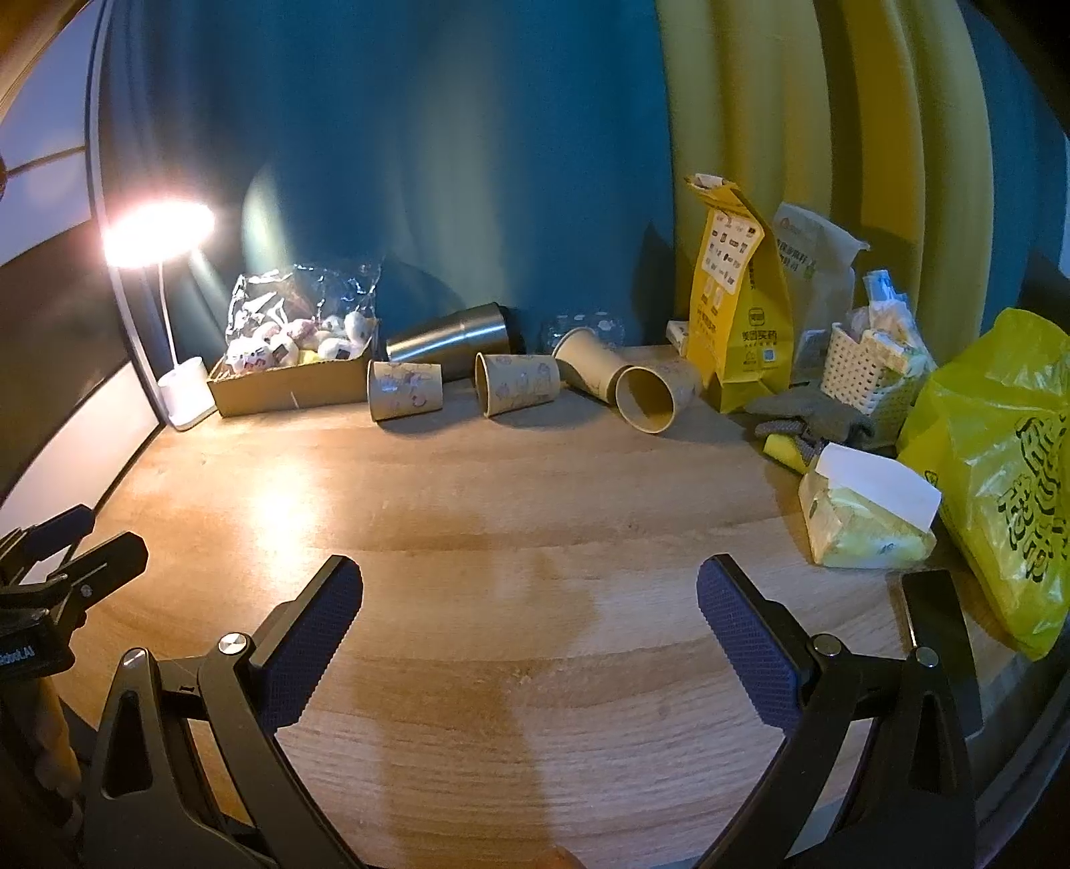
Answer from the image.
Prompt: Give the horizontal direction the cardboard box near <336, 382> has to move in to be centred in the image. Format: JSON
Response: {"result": "right"}

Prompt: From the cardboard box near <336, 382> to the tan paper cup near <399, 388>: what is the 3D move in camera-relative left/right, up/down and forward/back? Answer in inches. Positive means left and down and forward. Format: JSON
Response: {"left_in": -4.1, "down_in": 0.7, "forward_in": -1.8}

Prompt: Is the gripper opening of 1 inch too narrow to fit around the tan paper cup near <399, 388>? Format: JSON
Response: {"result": true}

